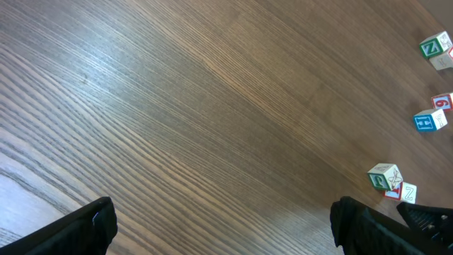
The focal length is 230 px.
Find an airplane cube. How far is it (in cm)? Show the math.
Location: (384, 173)
Edges: (378, 163), (391, 189)
Apparent size = √((391 − 378)² + (189 − 163)²) = 29 px
True size ≈ 4.4 cm
Depth = focal length × true size / apparent size = 230 × 4.4 / 29 = 34.9 cm
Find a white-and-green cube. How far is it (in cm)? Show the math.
Location: (436, 44)
Edges: (431, 36), (440, 54)
Apparent size = √((440 − 431)² + (54 − 36)²) = 20 px
True size ≈ 3.6 cm
Depth = focal length × true size / apparent size = 230 × 3.6 / 20 = 41.4 cm
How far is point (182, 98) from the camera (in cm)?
29.6
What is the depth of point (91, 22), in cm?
27.4
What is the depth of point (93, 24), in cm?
27.4
